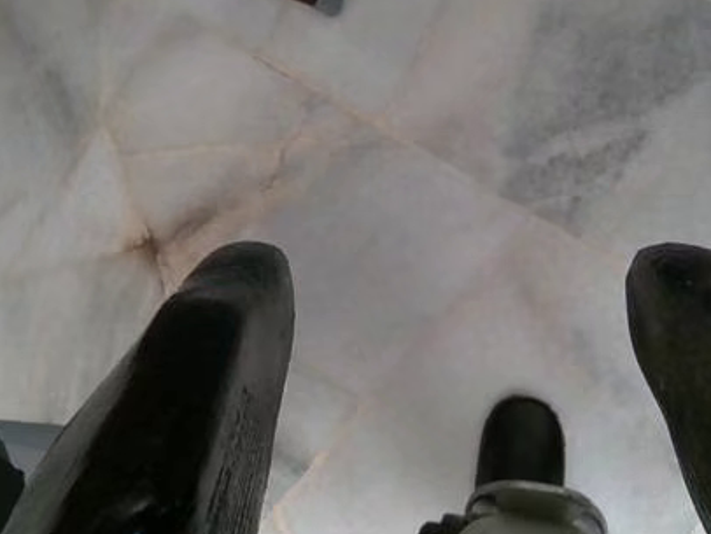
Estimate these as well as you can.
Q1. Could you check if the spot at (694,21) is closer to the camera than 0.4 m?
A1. Nope.

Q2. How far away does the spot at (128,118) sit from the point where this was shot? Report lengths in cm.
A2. Roughly 73.8 cm.

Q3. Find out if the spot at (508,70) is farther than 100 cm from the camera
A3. Nope.

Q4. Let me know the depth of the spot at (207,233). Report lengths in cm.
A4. 70.7 cm or so.

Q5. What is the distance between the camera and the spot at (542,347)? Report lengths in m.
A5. That's 0.633 m.

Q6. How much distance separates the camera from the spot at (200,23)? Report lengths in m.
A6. Around 0.728 m.

